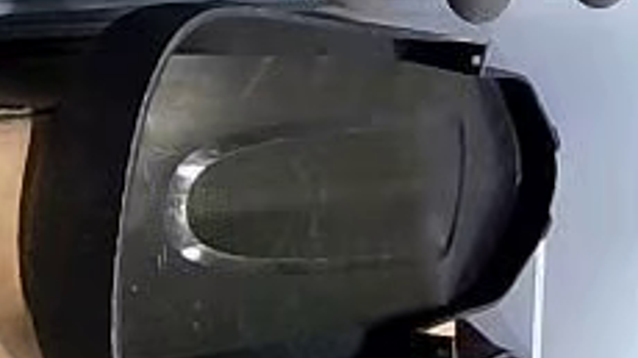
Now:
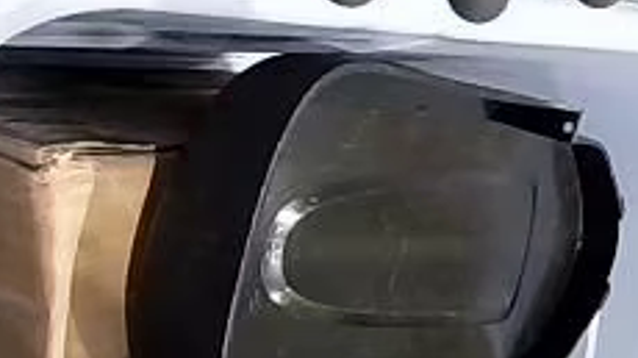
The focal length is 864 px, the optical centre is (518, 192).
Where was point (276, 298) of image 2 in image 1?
[187, 253]
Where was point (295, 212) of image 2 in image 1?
[195, 165]
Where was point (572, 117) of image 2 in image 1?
[479, 50]
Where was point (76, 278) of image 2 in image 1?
out of view
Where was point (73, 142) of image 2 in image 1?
out of view
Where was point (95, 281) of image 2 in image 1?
out of view
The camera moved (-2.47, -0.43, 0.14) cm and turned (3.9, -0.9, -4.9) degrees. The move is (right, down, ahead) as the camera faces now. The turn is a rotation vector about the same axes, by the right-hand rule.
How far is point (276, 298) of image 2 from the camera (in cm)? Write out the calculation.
Same point in image 1: (187, 253)
Lens distortion: small
With the camera's turn undone = (187, 253) rotated by (-3.9, 0.9, 4.9) degrees = (194, 284)
Shift in x = 194 - 276 = -82 px
Pixels from centre = 194 - 518 = -324 px
Depth = (focal length · move right - pixels from centre · move ahead) / shift = (864 · (-2.47) - (-324) · 0.14) / (-82) = (-2134.08 - (-45.36)) / (-82) = -2088.72 / (-82) = 25.5 cm
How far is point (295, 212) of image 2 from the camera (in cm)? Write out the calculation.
Same point in image 1: (195, 165)
Lens distortion: small
With the camera's turn undone = (195, 165) rotated by (-3.9, 0.9, 4.9) degrees = (212, 197)
Shift in x = 212 - 295 = -83 px
Pixels from centre = 212 - 518 = -306 px
Depth = (focal length · move right - pixels from centre · move ahead) / shift = (864 · (-2.47) - (-306) · 0.14) / (-83) = (-2134.08 - (-42.84)) / (-83) = -2091.24 / (-83) = 25.2 cm
